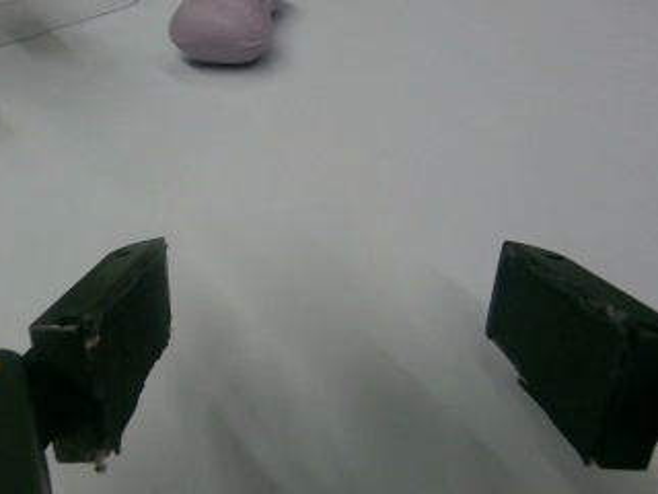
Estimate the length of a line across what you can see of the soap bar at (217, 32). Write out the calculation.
Real span ≈ 5.0 cm
Endpoints: (169, 32), (272, 32)
Span in the image = 272 − 169 = 103 px
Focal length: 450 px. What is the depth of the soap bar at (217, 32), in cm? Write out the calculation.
Depth = focal length × real span / span in the image = 450 × 5.0 / 103 = 21.8 cm
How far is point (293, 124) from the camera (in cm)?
19.8
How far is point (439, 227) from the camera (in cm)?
15.9
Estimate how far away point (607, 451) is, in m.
0.069
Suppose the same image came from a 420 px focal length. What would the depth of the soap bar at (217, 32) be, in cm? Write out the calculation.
Depth = focal length × real span / span in the image = 420 × 5.0 / 103 = 20.4 cm
